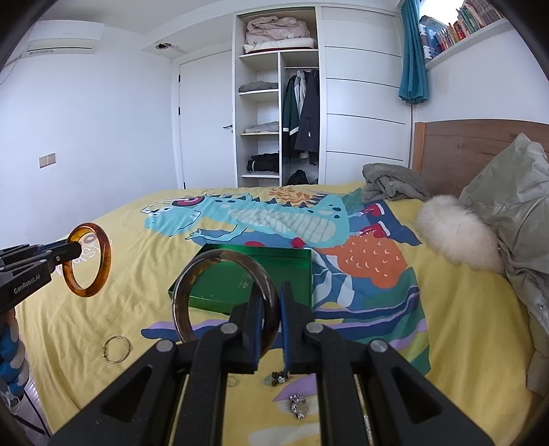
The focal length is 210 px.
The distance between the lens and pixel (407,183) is 29.0 in.
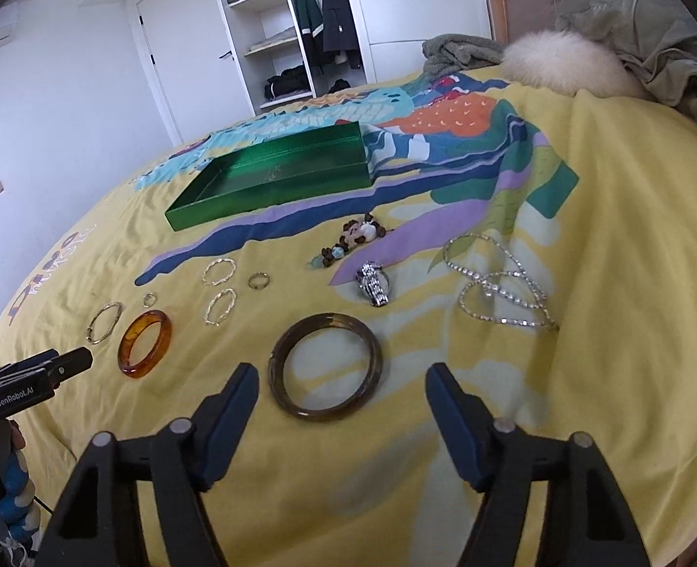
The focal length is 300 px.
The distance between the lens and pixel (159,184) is 24.1 in.
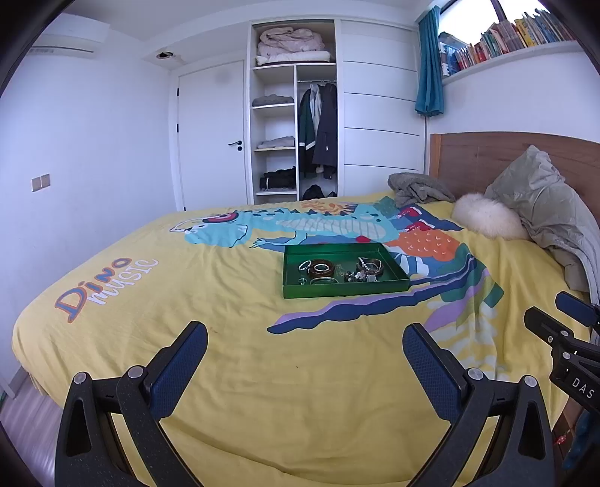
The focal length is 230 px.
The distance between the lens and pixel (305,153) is 69.1 in.
